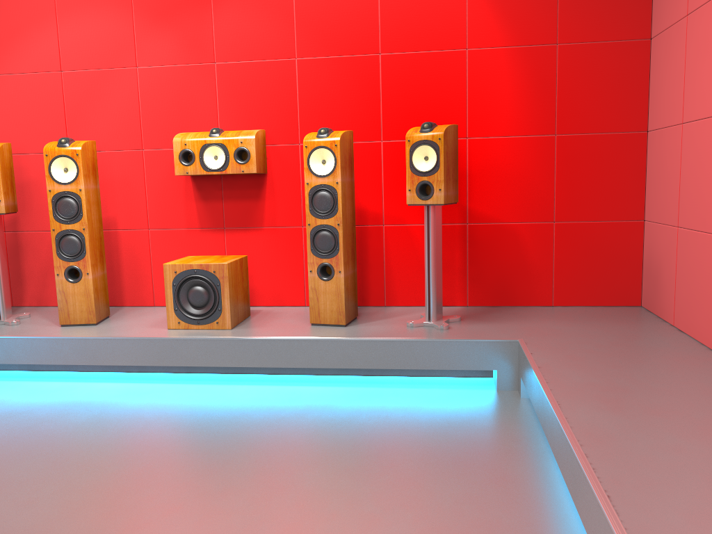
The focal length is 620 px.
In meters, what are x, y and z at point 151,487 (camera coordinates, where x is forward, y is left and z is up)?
(2.11, 0.70, -0.75)

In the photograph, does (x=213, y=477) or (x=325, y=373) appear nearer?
(x=213, y=477)

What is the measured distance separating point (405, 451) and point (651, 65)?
8.36ft

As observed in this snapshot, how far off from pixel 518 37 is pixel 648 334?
1.77 metres

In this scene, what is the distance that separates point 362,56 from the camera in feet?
11.8

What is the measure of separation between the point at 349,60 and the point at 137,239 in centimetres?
174

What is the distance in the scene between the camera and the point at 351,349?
3.04 meters

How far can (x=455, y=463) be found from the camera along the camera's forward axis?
222cm

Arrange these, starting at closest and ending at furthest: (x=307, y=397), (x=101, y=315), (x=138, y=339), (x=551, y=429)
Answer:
(x=551, y=429)
(x=307, y=397)
(x=138, y=339)
(x=101, y=315)

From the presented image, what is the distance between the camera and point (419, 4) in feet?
11.6

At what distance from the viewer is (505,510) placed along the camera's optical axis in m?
1.90

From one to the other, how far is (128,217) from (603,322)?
291 cm

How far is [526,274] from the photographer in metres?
3.66

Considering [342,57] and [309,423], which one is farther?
[342,57]

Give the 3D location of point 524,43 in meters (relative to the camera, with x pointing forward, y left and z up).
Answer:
(3.48, -0.95, 1.26)

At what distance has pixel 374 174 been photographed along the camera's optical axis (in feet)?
12.1

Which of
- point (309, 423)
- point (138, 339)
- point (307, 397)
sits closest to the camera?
point (309, 423)

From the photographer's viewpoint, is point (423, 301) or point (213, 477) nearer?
point (213, 477)

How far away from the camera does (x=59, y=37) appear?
12.6 ft

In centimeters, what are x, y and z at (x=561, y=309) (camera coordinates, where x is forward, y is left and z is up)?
(359, -120, -24)

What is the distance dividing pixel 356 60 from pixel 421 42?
386 mm

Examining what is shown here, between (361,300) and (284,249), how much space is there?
571 millimetres

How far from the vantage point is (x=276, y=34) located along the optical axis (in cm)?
365
